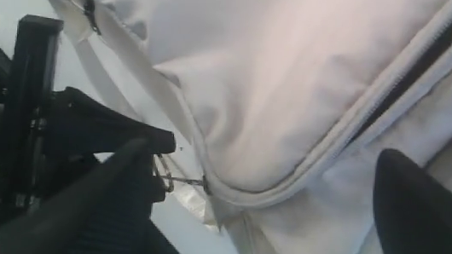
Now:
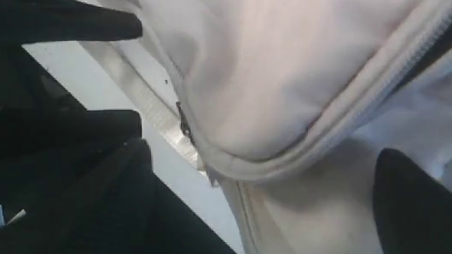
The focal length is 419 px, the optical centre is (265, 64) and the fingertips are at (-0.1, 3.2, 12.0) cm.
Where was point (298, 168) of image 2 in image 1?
[287, 195]
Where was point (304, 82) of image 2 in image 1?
[295, 136]
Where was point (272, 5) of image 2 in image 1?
[273, 90]
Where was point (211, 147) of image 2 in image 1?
[222, 185]
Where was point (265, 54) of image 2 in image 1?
[270, 120]
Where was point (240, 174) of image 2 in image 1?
[245, 202]
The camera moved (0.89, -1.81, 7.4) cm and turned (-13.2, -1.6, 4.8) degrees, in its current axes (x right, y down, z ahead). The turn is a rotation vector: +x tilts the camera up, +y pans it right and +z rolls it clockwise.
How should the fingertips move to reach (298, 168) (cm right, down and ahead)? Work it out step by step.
Same point in image 1: (287, 195)
Lens distortion: small
Corrected for the turn = (287, 195) rotated by (13.2, 1.6, -4.8) degrees = (304, 92)
Disparity in y = 92 - 168 = -76 px
Pixels from centre = 92 - 64 = 28 px
Depth = (focal length × move down - pixels from centre × move ahead) / disparity = (419 × (-1.81) - 28 × 7.4) / (-76) = (-758.39 - 207.2) / (-76) = -965.59 / (-76) = 12.7 cm
Right of the camera = (x - centre x) × depth / focal length = (298 - 265) × 12.7 / 419 = 1.0 cm
Down from the camera = (y - centre y) × depth / focal length = (168 - 64) × 12.7 / 419 = 3.2 cm
From the fingertips = (right, down, depth) - fingertips = (1.0, 3.2, 12.7) - (-0.1, 3.2, 12.0) = (1.1, 0.0, 0.7) cm
Between the fingers? maybe
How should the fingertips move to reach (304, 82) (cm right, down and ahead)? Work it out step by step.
Same point in image 1: (295, 136)
Lens distortion: small
Corrected for the turn = (295, 136) rotated by (13.2, 1.6, -4.8) degrees = (308, 36)
Disparity in y = 36 - 82 = -46 px
Pixels from centre = 36 - 64 = -28 px
Depth = (focal length × move down - pixels from centre × move ahead) / disparity = (419 × (-1.81) - (-28) × 7.4) / (-46) = (-758.39 - (-207.2)) / (-46) = -551.19 / (-46) = 12.0 cm
Right of the camera = (x - centre x) × depth / focal length = (304 - 265) × 12.0 / 419 = 1.1 cm
Down from the camera = (y - centre y) × depth / focal length = (82 - 64) × 12.0 / 419 = 0.5 cm
From the fingertips = (right, down, depth) - fingertips = (1.1, 0.5, 12.0) - (-0.1, 3.2, 12.0) = (1.2, -2.7, 0.0) cm
Between the fingers? no
